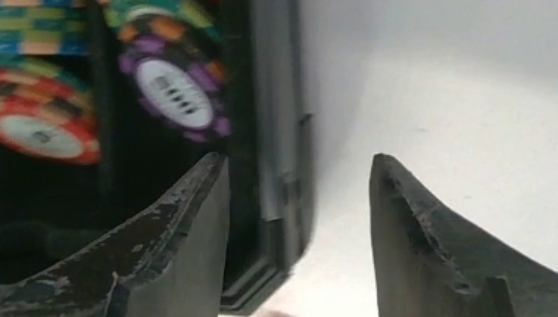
### Using depth, how far is the spot at <249, 12> from the spot at <125, 123>? Answer in millimetres. Number only.
61

### Verify: the spot at <192, 142> has smaller depth from the camera than the spot at <184, 56>. Write 1 for yes and 0 for no.
0

### I'm trying to figure out if the spot at <249, 12> or the spot at <479, 273> is closer to the camera. Which?
spot at <479, 273>

### What's the 3D distance the spot at <184, 56> to the spot at <231, 165>? Answer in millimetres. Number only.
33

